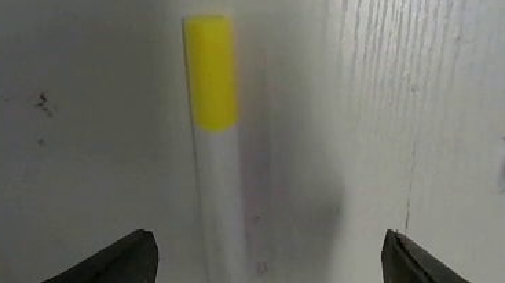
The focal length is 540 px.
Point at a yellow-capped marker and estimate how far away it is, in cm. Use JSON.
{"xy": [209, 57], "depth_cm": 14.9}
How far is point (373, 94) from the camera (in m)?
0.162
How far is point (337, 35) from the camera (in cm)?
15.3
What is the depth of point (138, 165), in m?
0.165
